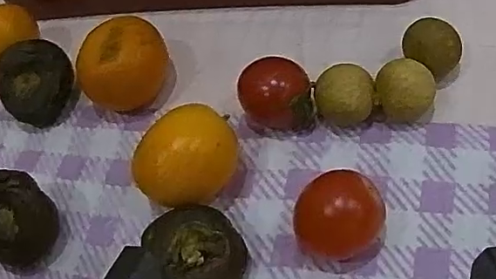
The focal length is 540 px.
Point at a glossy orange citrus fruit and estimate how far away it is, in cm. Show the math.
Location: (189, 149)
Edge pixels: (151, 199), (222, 115)
Apparent size = sqrt((222 - 151)^2 + (199 - 115)^2) = 110 px
Real size ≈ 3.8 cm
Depth = focal length * real size / apparent size = 540 * 3.8 / 110 = 18.7 cm
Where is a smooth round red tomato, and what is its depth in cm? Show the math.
Location: (340, 213)
Edge pixels: (295, 203), (383, 225)
Apparent size = sqrt((383 - 295)^2 + (225 - 203)^2) = 91 px
Real size ≈ 2.9 cm
Depth = focal length * real size / apparent size = 540 * 2.9 / 91 = 17.2 cm
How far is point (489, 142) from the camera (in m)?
0.20
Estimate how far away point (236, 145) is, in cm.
19.3
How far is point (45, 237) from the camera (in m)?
0.18
